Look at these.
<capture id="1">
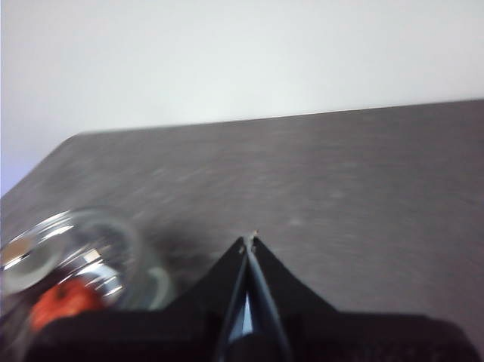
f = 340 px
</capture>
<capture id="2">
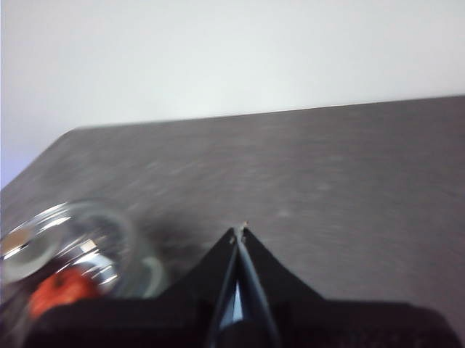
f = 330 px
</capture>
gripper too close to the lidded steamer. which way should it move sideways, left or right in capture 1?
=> right
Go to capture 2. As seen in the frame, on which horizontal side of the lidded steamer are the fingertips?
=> right
